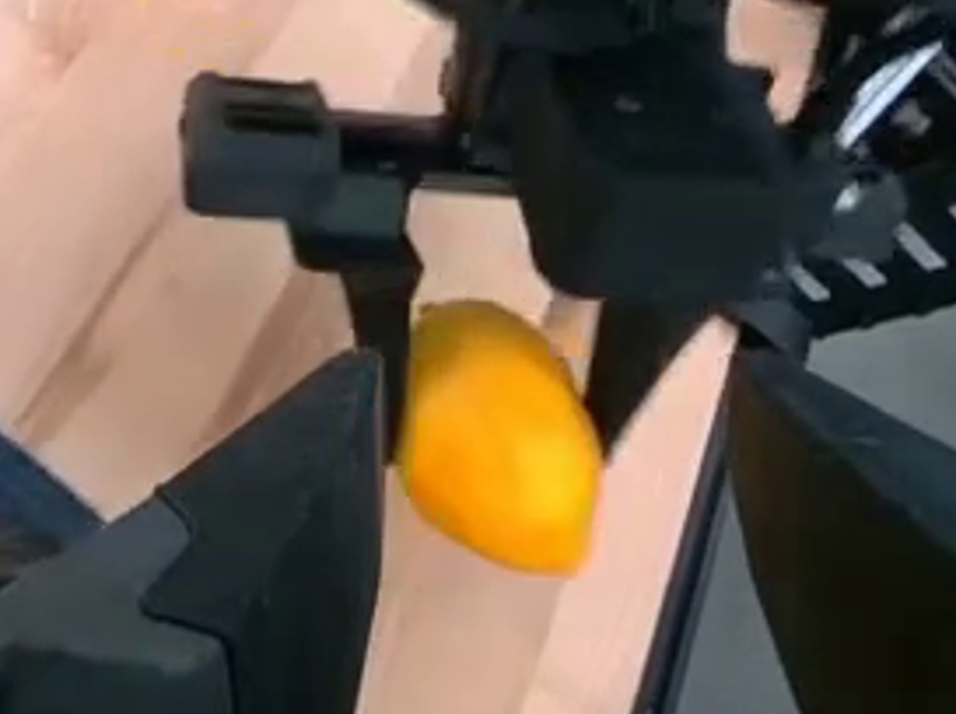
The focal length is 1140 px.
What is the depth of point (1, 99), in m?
0.333
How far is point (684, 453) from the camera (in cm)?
44.6
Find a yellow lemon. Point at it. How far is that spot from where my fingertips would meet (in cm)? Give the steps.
Where the fingertips would meet: at (551, 413), depth ≈ 11.0 cm
Yellow lemon: at (495, 442), depth ≈ 30.1 cm
Forward = object depth − fingertip depth = 30.1 − 11.0 = 19.1 cm
Right of the fingertips ≈ 0.3 cm
Down from the fingertips ≈ 4.1 cm
Straight-line distance = √(forward² + right² + down²) = √(19.1² + 0.3² + 4.1²) = 19.5 cm
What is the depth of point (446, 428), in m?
0.304
